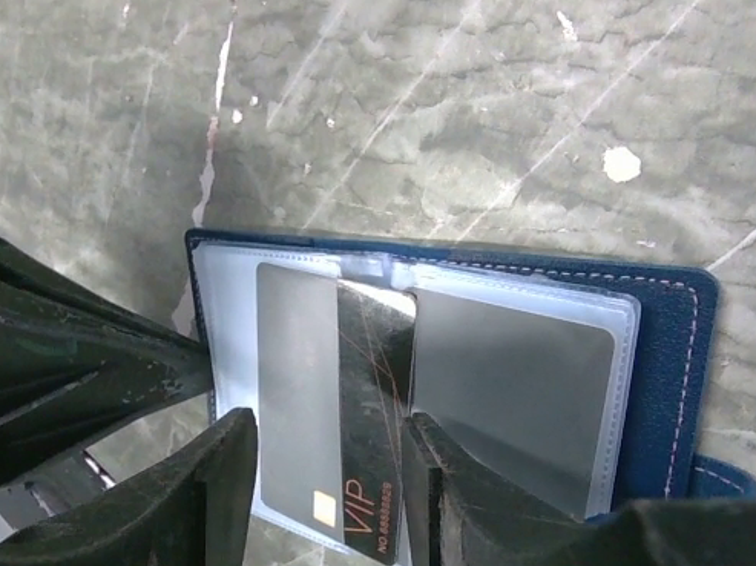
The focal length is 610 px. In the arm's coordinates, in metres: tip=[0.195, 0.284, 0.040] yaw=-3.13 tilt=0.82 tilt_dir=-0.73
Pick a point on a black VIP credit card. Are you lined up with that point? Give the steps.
Black VIP credit card: pixel (376, 318)
Spot straight below the gripper: (389, 387)
Offset right in the image ≈ -0.006 m
Offset up in the image ≈ 0.018 m
Image right, in the arm's axes = (cos(yaw), sin(yaw)) = (cos(-3.13), sin(-3.13)) = (-1.000, -0.012)
Image up, in the arm's axes = (-sin(yaw), cos(yaw)) = (0.012, -1.000)
Move = offset right × image right + offset up × image up = -0.006 × (-1.000, -0.012) + 0.018 × (0.012, -1.000) = (0.006, -0.018) m
Goal = tip + move = (0.195, 0.284) + (0.006, -0.018) = (0.201, 0.266) m
Distance to move = √(0.006² + (-0.018)²) = 0.019 m
Lined up (within 0.02 m)? 0.019 < 0.02, so yes
